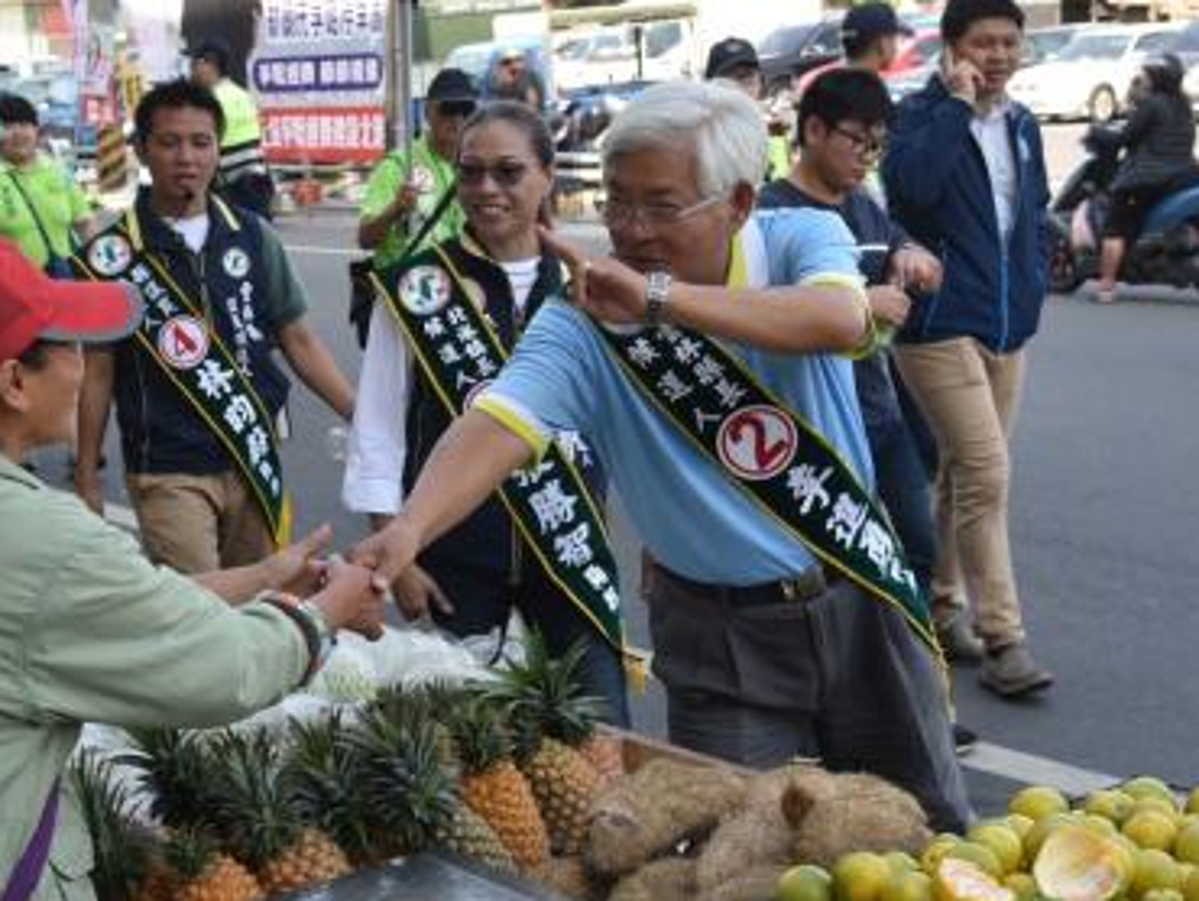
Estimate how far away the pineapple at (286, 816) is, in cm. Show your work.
Edge pixels: (219, 735), (308, 887)
Physical size ≈ 26.7 cm
Apparent size = √((308 − 219)² + (887 − 735)²) = 176 px
Focal length ≈ 2130 px
Depth = focal length × physical size ÷ apparent size = 2130 × 26.7 ÷ 176 = 323.1 cm
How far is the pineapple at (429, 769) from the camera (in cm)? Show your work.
Edge pixels: (408, 691), (500, 870)
Physical size ≈ 31.4 cm
Apparent size = √((500 − 408)² + (870 − 691)²) = 201 px
Depth = focal length × physical size ÷ apparent size = 2130 × 31.4 ÷ 201 = 332.7 cm
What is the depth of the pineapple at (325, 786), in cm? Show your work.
Edge pixels: (325, 711), (349, 861)
Physical size ≈ 24.0 cm
Apparent size = √((349 − 325)² + (861 − 711)²) = 152 px
Depth = focal length × physical size ÷ apparent size = 2130 × 24.0 ÷ 152 = 336.3 cm
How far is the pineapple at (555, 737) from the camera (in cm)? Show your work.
Edge pixels: (526, 644), (581, 850)
Physical size ≈ 36.8 cm
Apparent size = √((581 − 526)² + (850 − 644)²) = 213 px
Depth = focal length × physical size ÷ apparent size = 2130 × 36.8 ÷ 213 = 368.0 cm
